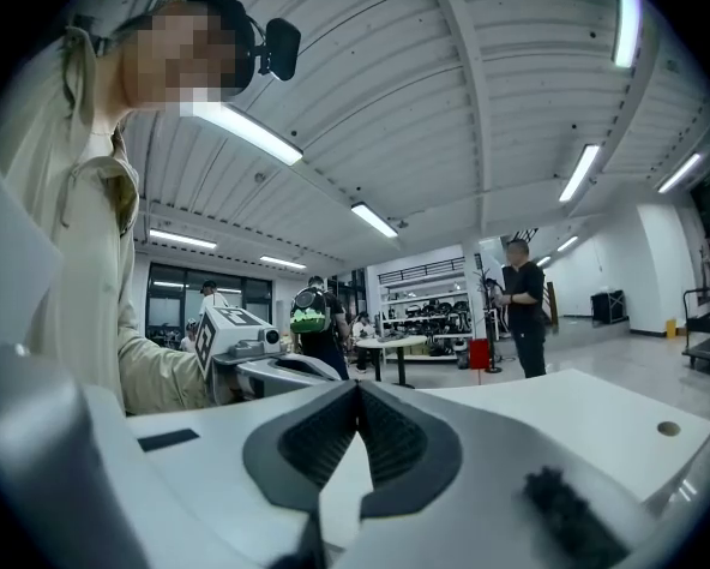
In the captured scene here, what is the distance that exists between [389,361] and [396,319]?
1016mm

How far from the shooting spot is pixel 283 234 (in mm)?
3525

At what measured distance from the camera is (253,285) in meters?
4.916

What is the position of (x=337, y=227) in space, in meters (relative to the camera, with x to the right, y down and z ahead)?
(-0.344, -1.123, 3.471)

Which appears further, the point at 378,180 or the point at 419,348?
the point at 419,348

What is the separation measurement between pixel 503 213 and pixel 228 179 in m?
4.736

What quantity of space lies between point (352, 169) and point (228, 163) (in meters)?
1.530

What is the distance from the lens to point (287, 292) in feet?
17.131

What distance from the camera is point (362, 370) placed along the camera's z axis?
3203 mm

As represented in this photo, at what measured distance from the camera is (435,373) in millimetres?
2773

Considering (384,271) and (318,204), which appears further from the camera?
(384,271)

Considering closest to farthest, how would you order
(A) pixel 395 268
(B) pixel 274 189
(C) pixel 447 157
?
(C) pixel 447 157 < (B) pixel 274 189 < (A) pixel 395 268

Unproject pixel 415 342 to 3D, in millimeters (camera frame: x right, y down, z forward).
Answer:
(763, 734, 2148)

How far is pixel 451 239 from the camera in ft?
12.641

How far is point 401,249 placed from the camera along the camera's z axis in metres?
4.489

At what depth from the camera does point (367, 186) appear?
2.418 metres

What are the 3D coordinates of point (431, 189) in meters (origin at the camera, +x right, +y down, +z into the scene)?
(1.153, -1.463, 2.461)

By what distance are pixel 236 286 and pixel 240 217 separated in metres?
2.614

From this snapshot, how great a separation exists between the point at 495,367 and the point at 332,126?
4049 mm

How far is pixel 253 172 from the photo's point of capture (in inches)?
75.18

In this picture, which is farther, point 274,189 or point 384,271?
point 384,271

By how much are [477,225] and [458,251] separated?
3.937 feet

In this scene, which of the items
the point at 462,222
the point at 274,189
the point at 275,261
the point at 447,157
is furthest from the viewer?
the point at 275,261
